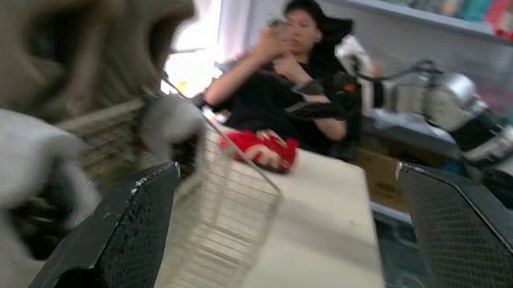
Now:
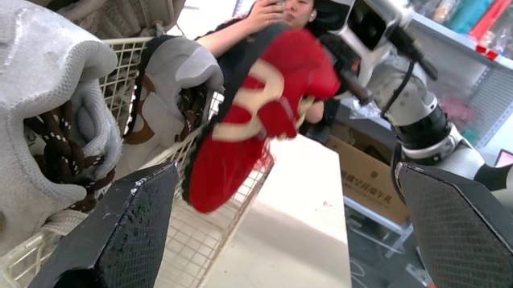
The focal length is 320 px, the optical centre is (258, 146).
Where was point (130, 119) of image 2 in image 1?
hidden
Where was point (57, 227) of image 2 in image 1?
out of view
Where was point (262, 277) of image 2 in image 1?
out of view
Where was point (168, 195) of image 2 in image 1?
on the gripper
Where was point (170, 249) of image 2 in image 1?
out of view
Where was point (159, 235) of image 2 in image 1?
on the gripper
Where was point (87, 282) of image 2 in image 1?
on the gripper
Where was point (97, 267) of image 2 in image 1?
on the gripper
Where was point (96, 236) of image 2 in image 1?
on the gripper
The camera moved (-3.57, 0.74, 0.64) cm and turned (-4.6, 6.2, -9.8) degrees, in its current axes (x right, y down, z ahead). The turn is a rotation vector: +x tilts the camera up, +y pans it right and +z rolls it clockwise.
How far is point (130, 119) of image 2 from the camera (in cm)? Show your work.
In image 1: hidden, so can't triangulate
Estimated depth ≈ 26.3 cm
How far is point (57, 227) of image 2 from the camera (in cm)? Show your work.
In image 1: out of view, so can't triangulate
Estimated depth ≈ 13.0 cm
